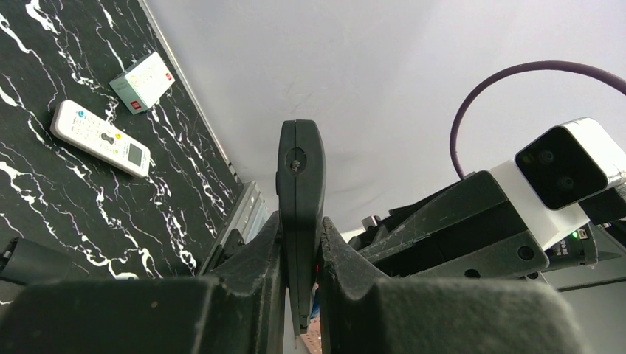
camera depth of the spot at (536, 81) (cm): 65.1
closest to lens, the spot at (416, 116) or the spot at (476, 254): spot at (476, 254)
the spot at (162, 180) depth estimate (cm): 51.6
